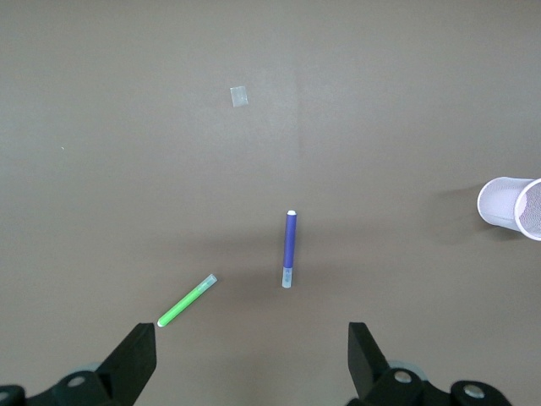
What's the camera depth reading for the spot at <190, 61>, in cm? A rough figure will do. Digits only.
51
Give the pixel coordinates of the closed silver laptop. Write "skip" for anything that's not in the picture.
skip
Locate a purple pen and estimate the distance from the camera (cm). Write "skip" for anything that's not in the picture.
<289, 249>, 54 cm
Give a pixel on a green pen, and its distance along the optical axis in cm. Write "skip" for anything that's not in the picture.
<186, 301>, 56 cm
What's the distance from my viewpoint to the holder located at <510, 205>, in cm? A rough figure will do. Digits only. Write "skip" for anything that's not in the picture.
48
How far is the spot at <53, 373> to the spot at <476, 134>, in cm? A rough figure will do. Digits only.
85
